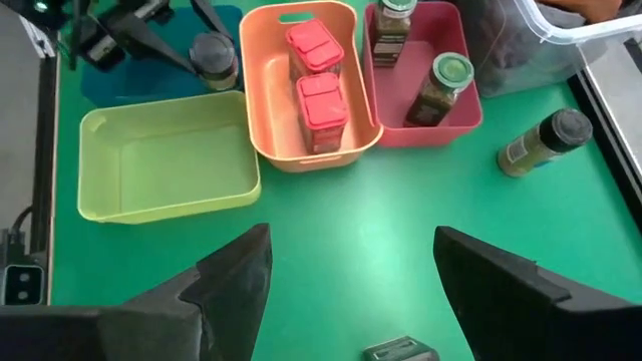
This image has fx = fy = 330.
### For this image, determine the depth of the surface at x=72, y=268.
14.6 inches

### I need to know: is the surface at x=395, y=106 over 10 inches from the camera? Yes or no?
yes

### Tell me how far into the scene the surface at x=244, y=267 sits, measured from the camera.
3.0 inches

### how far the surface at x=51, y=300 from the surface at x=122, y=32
11.9 inches

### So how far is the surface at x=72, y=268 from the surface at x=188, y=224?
5.4 inches

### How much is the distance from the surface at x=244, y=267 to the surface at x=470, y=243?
2.4 inches

